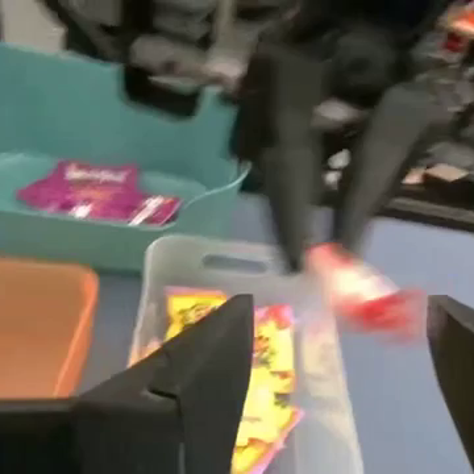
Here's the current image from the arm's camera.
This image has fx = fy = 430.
Operator: Estimate the camera's range to the stick located at <358, 296>.
(A) 4 inches
(B) 2 inches
Robot: (A)
